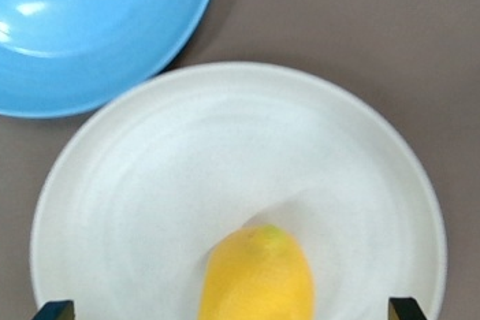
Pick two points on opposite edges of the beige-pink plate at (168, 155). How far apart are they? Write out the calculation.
True size ≈ 21.0 cm
Edges: (30, 251), (446, 251)
Size in the image = 446 - 30 = 416 px
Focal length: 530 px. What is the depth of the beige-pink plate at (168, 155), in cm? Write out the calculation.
Distance = focal length × true size / size in the image = 530 × 21.0 / 416 = 26.8 cm
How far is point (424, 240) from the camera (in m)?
0.271
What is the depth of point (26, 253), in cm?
30.1
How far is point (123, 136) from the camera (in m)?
0.272
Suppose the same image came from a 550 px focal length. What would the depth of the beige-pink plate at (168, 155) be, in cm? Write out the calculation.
Distance = focal length × true size / size in the image = 550 × 21.0 / 416 = 27.8 cm
